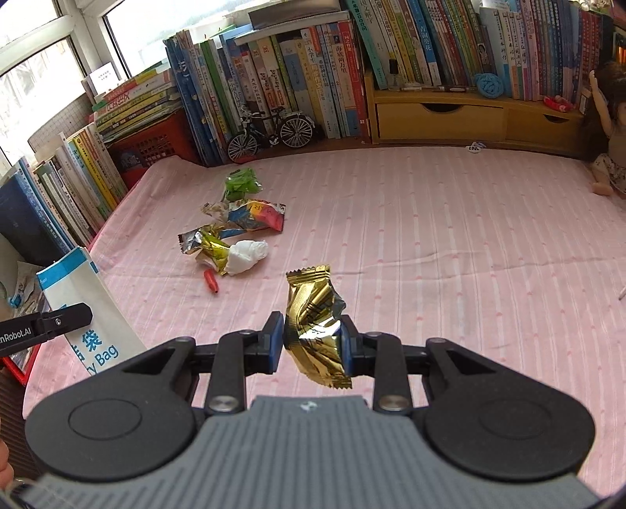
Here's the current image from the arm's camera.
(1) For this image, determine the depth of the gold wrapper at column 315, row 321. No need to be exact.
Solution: 5 in
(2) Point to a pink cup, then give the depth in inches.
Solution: no pink cup in view
